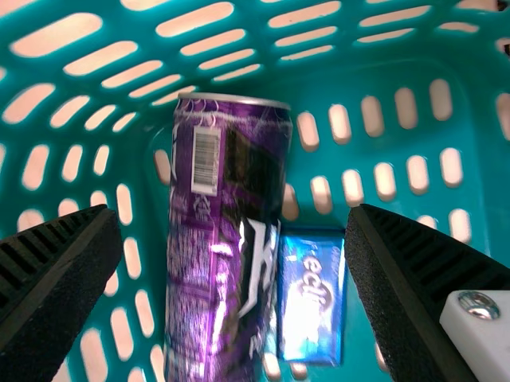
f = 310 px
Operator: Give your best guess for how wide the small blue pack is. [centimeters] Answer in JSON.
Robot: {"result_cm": 3.6}
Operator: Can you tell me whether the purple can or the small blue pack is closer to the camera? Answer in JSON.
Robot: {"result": "purple can"}
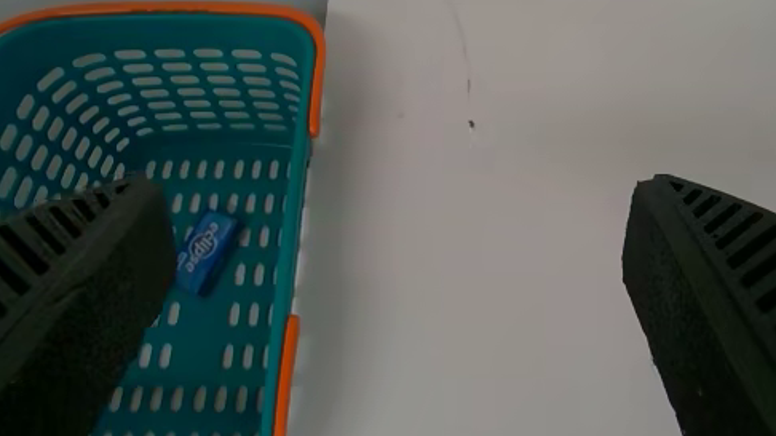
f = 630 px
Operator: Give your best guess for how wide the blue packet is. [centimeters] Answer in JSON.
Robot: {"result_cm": 3.9}
